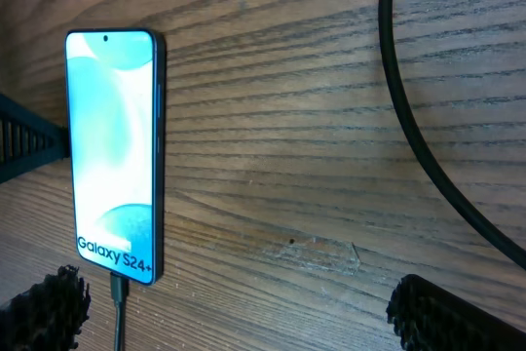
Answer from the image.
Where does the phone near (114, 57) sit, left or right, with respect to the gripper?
left

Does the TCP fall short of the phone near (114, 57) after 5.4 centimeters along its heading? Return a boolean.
true

